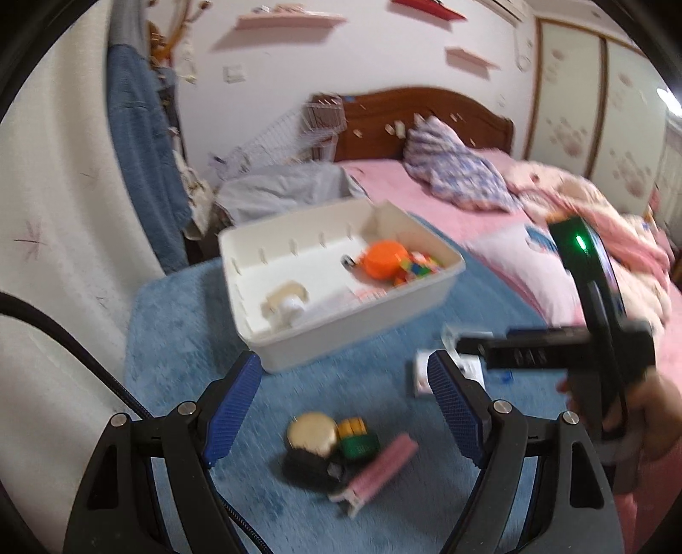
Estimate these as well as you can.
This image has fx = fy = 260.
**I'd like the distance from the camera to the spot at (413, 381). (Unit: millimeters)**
302 millimeters.

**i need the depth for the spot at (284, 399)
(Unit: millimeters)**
285 millimeters.

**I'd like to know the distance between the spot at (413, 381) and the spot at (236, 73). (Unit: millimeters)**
1311 millimeters.

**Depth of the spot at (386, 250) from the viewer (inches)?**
16.9 inches.

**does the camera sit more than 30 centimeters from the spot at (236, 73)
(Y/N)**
Y.

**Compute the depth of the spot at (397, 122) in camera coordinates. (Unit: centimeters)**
120.8 centimeters.

